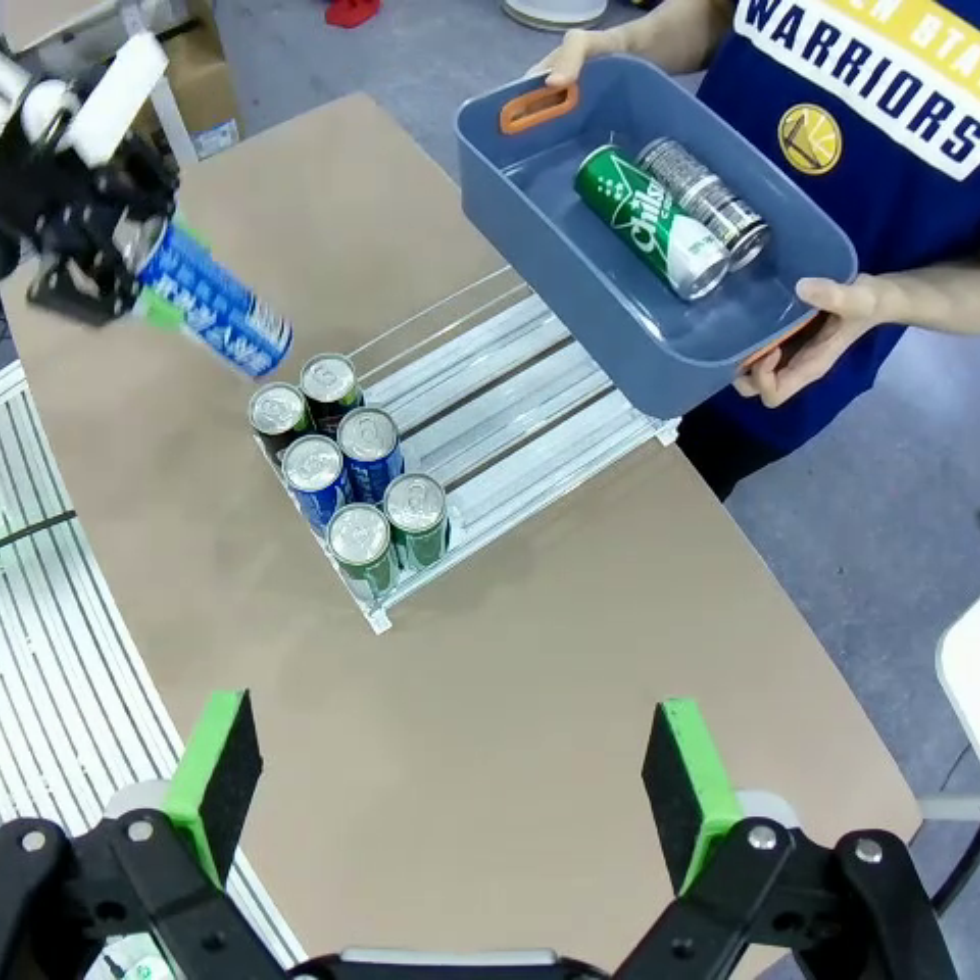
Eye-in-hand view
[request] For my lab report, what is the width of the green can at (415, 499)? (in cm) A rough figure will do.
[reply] Best guess: 4 cm.
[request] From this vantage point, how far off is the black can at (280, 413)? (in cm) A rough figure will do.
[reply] About 64 cm.
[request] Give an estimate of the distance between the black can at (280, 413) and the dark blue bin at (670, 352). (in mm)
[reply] My estimate is 357 mm.
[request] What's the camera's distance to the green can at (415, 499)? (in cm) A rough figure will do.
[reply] Close to 60 cm.
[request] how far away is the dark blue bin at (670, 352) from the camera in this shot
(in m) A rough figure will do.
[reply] Its depth is about 0.43 m.
